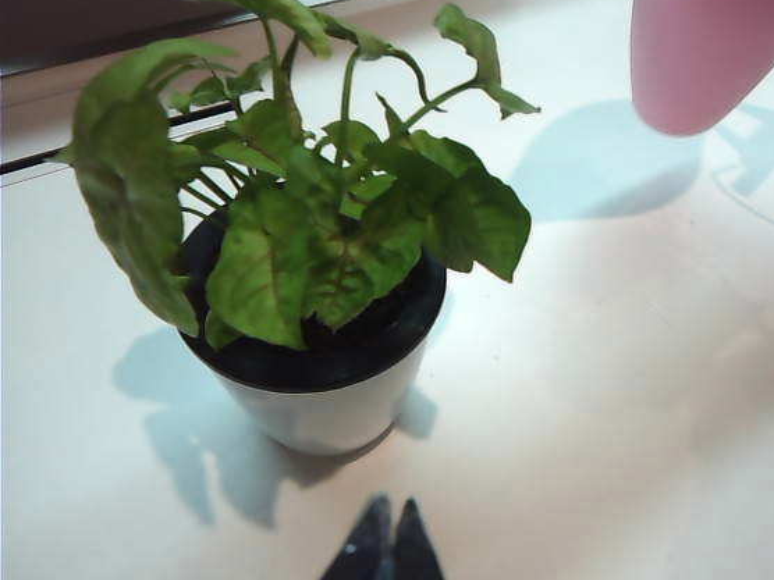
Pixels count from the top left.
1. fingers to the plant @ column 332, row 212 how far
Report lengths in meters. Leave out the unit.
0.154
